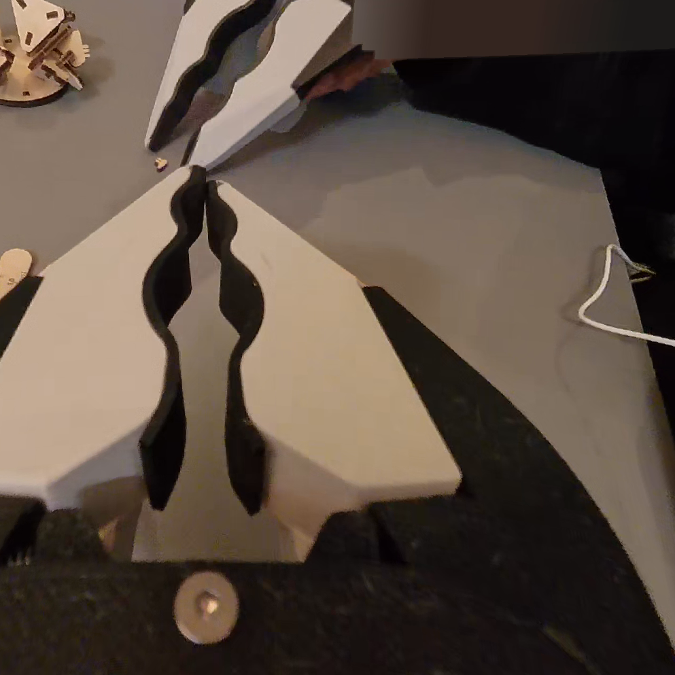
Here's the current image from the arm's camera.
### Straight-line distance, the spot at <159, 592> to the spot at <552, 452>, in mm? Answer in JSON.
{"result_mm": 51}

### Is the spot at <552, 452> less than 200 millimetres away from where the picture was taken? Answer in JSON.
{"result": true}

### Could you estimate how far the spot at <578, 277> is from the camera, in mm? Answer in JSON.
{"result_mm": 305}

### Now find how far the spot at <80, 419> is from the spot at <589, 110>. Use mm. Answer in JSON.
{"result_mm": 344}

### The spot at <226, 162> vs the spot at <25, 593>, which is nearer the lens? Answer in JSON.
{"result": "spot at <25, 593>"}

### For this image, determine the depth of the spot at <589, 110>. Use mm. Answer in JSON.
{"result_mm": 330}

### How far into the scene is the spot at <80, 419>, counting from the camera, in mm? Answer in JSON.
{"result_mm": 69}

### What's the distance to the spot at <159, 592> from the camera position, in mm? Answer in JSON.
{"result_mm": 54}

